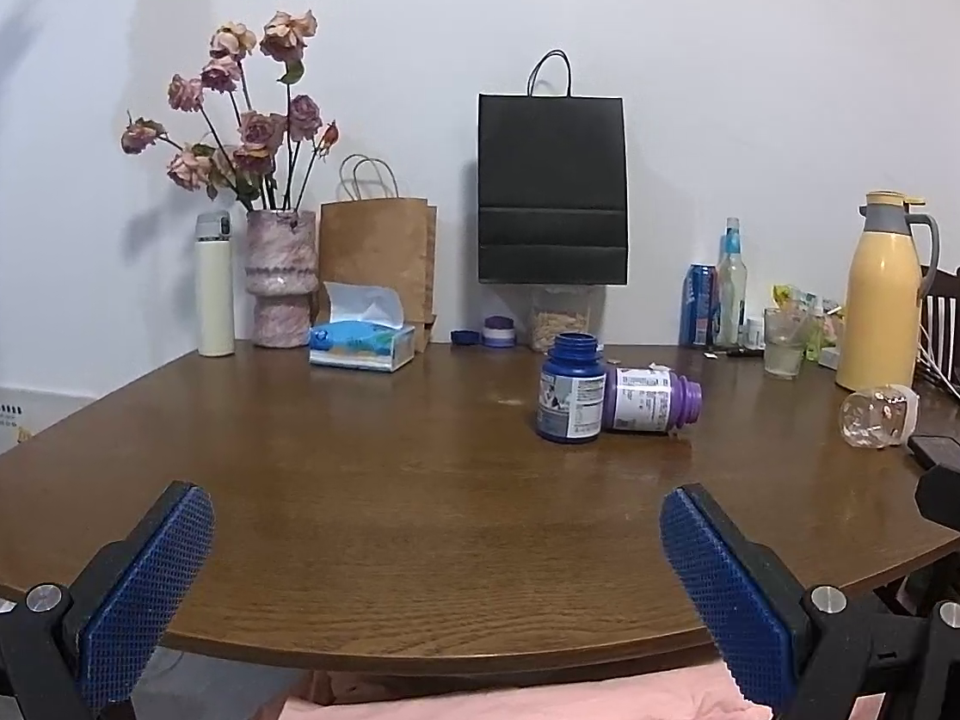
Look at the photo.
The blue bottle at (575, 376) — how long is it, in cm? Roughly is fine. 10
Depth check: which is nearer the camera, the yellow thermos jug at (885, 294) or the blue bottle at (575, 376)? blue bottle
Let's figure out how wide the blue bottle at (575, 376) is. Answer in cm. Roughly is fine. 6
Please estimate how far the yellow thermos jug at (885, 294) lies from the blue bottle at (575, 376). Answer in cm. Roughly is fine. 55
